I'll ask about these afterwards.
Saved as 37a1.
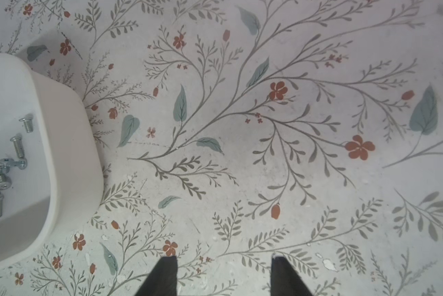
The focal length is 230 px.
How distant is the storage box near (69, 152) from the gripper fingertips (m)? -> 0.166 m away.
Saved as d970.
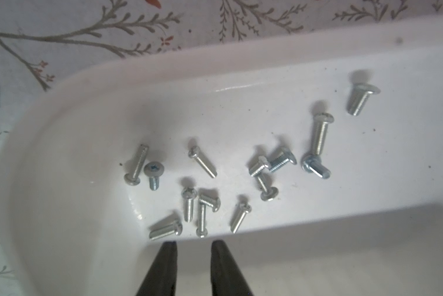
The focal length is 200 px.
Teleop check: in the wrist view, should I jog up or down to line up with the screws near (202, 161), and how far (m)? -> About 0.024 m up.
